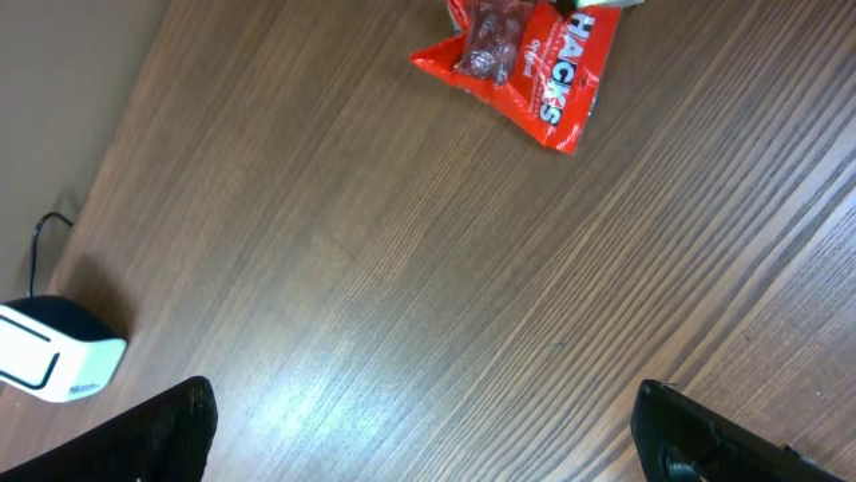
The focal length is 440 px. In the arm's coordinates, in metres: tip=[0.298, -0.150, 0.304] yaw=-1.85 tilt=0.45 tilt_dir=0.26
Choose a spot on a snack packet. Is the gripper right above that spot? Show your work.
Snack packet: pixel (524, 58)
Where the gripper would land: (507, 262)
Gap right in the image ≈ 0.014 m
Gap up in the image ≈ 0.170 m
Image right, in the arm's axes = (cos(yaw), sin(yaw)) = (cos(-1.85), sin(-1.85)) = (-0.276, -0.961)
Image up, in the arm's axes = (-sin(yaw), cos(yaw)) = (0.961, -0.276)
Move = gap right × image right + gap up × image up = 0.014 × (-0.276, -0.961) + 0.170 × (0.961, -0.276) = (0.160, -0.060) m
Target = tip + move = (0.298, -0.150) + (0.160, -0.060) = (0.458, -0.210) m
Length of the move = √(0.160² + (-0.060)²) = 0.171 m
Lined up (within 0.02 m)? 0.171 ≥ 0.02, so no
